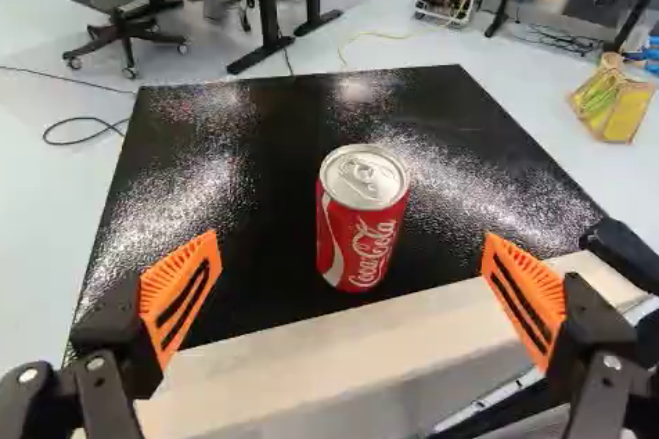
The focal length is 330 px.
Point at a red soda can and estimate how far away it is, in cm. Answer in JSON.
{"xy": [363, 218], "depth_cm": 19.2}
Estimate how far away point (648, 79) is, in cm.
240.3
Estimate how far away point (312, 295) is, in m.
0.26
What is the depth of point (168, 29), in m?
2.28
